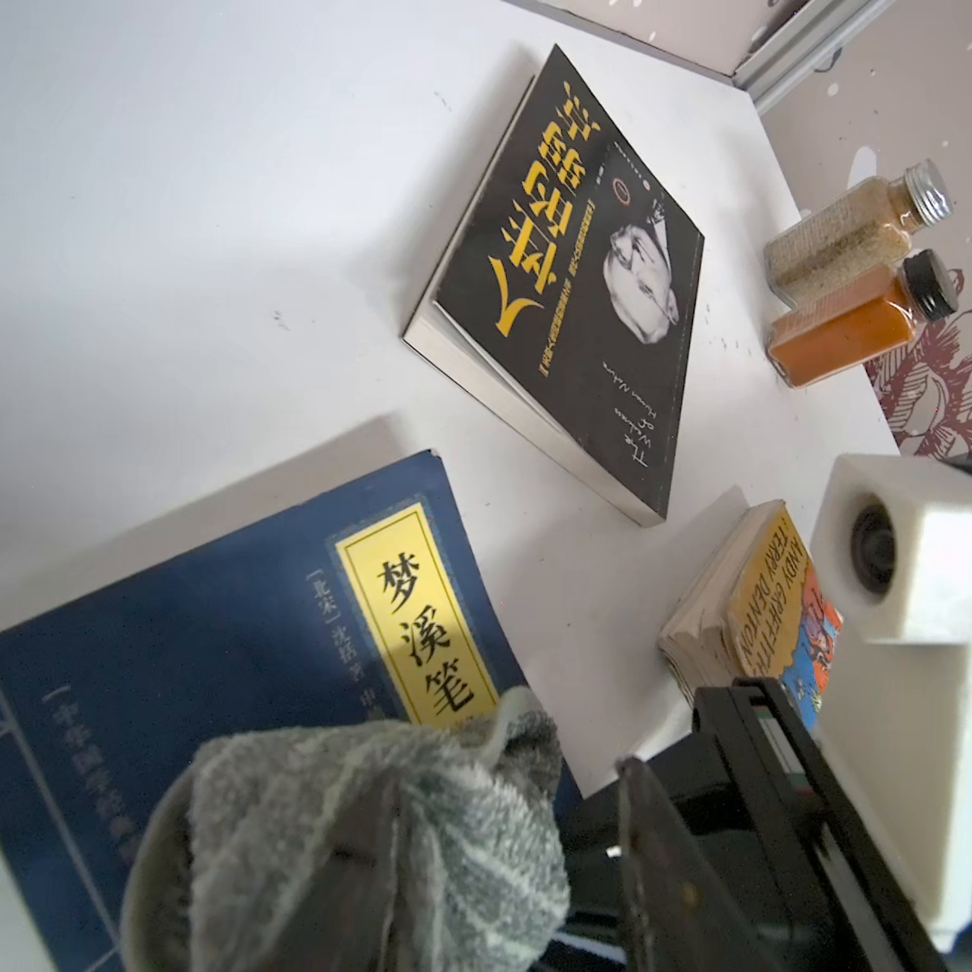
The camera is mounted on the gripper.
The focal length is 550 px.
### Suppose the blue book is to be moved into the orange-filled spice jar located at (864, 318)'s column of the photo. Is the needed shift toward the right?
Yes

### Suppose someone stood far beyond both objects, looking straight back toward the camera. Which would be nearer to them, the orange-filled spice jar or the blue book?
The orange-filled spice jar

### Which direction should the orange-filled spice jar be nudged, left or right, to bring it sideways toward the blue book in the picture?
Left

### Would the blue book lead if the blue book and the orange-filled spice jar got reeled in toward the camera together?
Yes

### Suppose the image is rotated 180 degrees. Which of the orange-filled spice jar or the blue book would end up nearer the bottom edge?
The orange-filled spice jar

